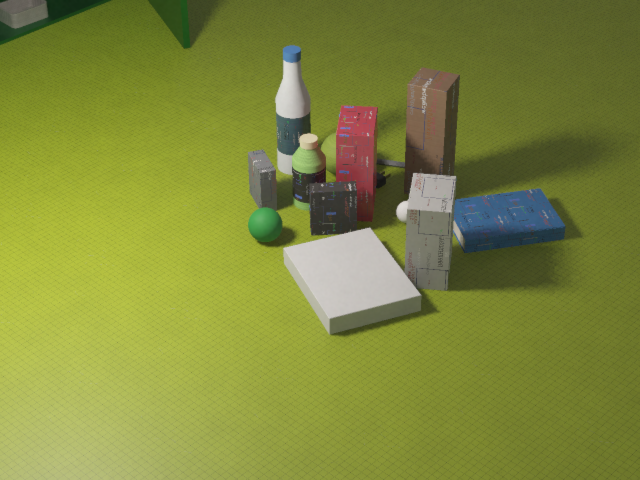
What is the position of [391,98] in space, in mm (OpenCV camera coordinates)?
(139, -275, 2532)

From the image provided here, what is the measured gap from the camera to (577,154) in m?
2.36

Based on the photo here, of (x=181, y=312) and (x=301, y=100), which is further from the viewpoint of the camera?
(x=301, y=100)

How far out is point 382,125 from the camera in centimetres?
244.8

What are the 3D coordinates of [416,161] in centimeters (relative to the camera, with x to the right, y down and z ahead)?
(16.3, -13.3, 220.9)

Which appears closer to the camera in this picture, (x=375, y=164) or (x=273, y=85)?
(x=375, y=164)

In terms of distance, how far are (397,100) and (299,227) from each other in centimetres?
46.7

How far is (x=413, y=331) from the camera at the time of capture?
1.95m

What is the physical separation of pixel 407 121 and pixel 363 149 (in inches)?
4.42

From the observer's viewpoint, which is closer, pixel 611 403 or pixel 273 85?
pixel 611 403

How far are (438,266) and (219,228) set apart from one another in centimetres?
39.3

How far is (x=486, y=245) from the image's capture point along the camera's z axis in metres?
2.11

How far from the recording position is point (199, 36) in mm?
2757

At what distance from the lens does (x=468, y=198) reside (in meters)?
2.20

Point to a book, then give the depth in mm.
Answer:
(506, 221), 2140 mm

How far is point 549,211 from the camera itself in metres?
2.16

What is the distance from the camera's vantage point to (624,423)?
178.6 centimetres

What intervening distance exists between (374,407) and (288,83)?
655 millimetres

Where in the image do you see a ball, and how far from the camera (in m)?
(265,224), 2.105 m
